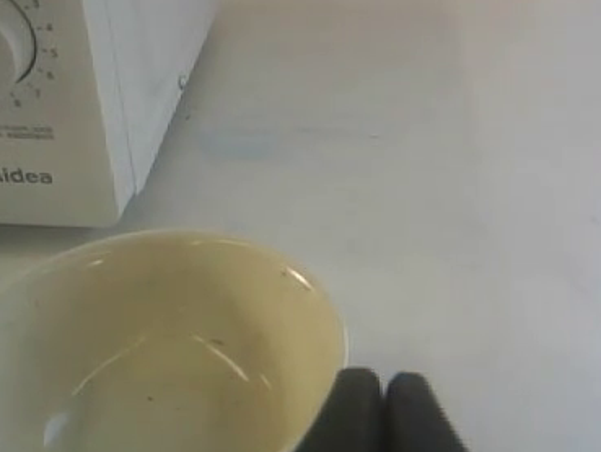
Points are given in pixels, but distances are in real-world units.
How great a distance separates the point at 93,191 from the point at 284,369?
0.130 meters

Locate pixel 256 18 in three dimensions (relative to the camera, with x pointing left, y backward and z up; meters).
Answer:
(0.035, -0.648, 0.166)

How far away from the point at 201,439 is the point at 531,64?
1.261 feet

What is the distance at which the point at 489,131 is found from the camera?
0.492m

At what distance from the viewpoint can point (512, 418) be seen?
1.014ft

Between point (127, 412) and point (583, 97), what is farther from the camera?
point (583, 97)

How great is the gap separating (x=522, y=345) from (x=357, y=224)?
114 millimetres

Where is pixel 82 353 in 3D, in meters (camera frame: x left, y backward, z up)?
(0.085, -0.328, -0.050)

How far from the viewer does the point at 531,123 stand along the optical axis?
49.8 centimetres

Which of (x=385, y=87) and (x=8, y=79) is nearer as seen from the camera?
(x=8, y=79)

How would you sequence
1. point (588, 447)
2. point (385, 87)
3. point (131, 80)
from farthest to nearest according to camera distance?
point (385, 87)
point (131, 80)
point (588, 447)

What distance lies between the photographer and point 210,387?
0.329 metres

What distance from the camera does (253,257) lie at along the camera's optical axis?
1.060ft

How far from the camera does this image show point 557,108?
1.682 ft

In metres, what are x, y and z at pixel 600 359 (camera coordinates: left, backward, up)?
(-0.127, -0.332, -0.057)

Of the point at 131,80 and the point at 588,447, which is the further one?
the point at 131,80

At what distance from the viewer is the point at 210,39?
0.614 metres

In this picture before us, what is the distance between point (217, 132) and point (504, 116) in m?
0.182

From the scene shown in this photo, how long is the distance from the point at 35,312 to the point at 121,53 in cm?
13.1

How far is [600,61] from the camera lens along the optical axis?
0.571 metres

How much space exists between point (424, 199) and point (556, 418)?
0.158 metres

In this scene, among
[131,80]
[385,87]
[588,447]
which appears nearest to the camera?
[588,447]

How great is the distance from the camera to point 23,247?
16.27 inches
